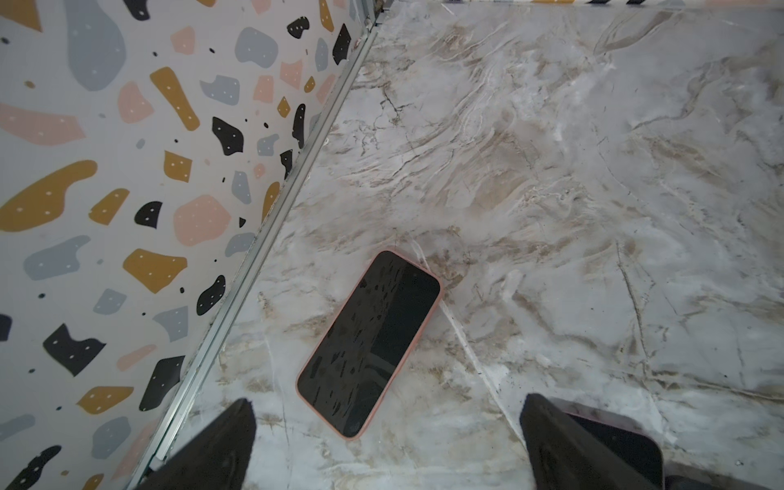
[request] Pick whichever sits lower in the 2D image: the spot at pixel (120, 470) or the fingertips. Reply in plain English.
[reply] The spot at pixel (120, 470) is lower in the 2D image.
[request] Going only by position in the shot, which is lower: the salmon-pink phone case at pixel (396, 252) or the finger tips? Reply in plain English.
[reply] The finger tips are lower in the shot.
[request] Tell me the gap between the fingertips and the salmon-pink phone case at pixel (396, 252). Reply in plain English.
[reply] Straight-line range from the fingertips to the salmon-pink phone case at pixel (396, 252): 18.3 centimetres.
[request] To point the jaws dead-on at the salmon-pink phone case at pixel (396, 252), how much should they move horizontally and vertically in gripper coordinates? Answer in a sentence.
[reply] To center the salmon-pink phone case at pixel (396, 252) on the tool axis, the gripper moves 1.2 centimetres right and 2.8 centimetres down.
